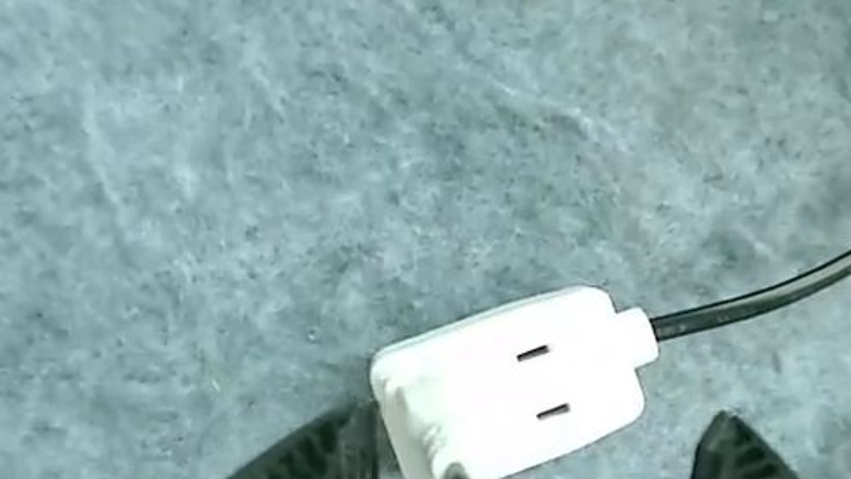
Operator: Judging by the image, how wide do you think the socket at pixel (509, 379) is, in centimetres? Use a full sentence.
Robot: To fit around the socket at pixel (509, 379), the fingers should spread 3.0 cm.
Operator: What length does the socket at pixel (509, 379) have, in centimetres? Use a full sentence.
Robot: The overall length of the socket at pixel (509, 379) works out to 5.6 cm.
